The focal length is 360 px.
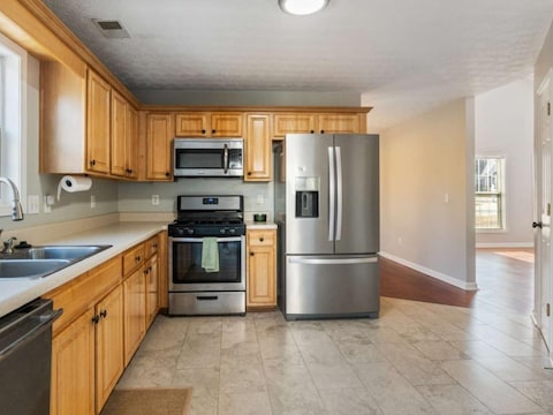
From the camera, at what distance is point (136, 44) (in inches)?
113

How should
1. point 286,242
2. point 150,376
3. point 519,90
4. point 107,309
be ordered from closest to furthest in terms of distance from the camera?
point 107,309 < point 150,376 < point 286,242 < point 519,90

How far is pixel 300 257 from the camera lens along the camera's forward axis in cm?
350

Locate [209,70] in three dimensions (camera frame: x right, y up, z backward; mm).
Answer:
(-681, 1365, -3532)

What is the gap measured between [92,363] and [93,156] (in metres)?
1.49

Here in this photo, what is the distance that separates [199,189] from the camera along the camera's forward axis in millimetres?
4081

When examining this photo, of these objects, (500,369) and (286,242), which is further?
(286,242)

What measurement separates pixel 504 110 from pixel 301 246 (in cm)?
761

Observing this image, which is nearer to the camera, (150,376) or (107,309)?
(107,309)

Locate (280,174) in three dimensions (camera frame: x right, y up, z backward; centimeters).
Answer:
(3, 36, -390)

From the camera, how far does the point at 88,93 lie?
2414 mm

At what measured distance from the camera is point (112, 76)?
112 inches

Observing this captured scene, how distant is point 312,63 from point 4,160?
8.73ft

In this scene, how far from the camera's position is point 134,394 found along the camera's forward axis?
2.10m

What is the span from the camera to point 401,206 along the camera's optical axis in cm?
635

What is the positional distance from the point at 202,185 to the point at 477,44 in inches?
116

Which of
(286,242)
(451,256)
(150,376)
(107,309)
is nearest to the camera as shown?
(107,309)

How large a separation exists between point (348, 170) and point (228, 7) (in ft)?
5.93

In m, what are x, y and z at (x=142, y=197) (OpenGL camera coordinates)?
(-1.56, 0.11, -4.02)

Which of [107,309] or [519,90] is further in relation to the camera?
[519,90]

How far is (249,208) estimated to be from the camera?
4171 millimetres

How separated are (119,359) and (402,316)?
2.72 meters

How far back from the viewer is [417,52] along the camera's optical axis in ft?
10.8
